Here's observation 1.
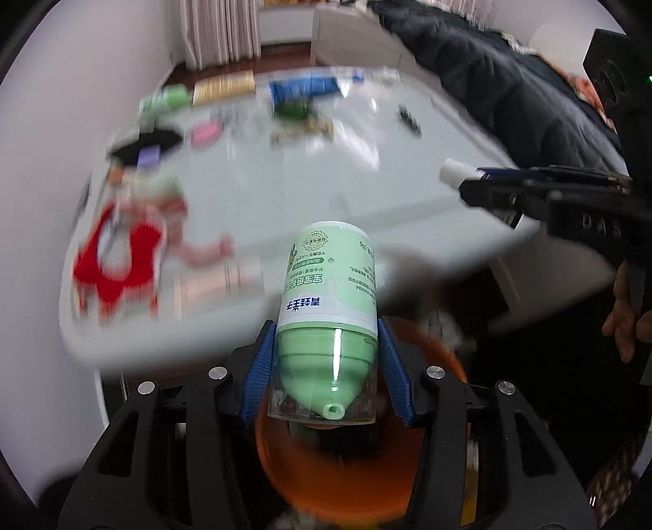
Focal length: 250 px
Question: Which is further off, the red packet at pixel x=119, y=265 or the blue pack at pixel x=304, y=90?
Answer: The blue pack

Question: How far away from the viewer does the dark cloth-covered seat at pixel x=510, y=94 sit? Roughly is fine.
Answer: 295 millimetres

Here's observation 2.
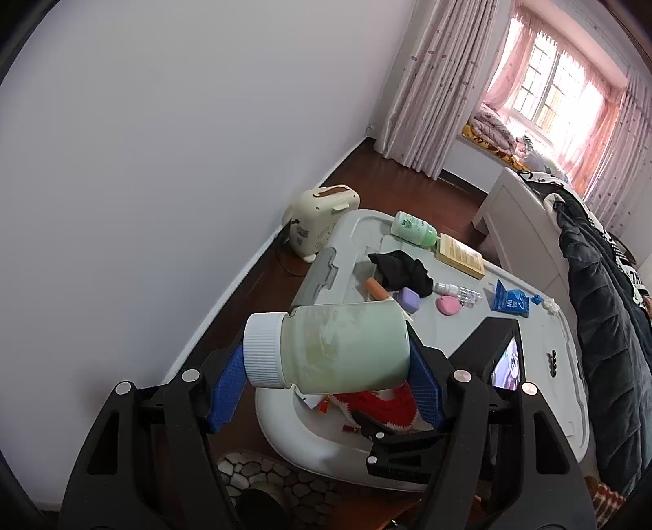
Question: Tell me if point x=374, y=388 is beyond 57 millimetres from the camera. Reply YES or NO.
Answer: YES

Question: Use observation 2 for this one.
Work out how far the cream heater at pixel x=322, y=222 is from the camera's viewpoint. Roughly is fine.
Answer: 749 millimetres

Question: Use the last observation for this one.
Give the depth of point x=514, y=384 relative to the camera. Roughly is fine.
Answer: 128 millimetres

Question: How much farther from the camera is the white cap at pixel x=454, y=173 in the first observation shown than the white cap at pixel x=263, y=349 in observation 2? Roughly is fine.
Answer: 43 millimetres

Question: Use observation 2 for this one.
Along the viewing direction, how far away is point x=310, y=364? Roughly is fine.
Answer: 95 millimetres

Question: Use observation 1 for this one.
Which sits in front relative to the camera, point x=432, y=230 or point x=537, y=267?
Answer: Point x=432, y=230

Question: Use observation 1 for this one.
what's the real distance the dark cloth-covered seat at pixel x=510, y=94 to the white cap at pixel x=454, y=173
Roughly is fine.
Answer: 405 millimetres

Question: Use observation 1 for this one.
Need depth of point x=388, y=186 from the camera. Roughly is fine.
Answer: 252 millimetres

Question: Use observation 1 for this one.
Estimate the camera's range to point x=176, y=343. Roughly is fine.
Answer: 155 millimetres

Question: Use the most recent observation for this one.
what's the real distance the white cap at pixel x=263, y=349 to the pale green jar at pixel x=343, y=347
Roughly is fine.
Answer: 32 millimetres

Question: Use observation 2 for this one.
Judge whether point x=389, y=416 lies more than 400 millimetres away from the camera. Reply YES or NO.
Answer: NO

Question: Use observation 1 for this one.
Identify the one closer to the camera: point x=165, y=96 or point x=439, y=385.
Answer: Point x=439, y=385

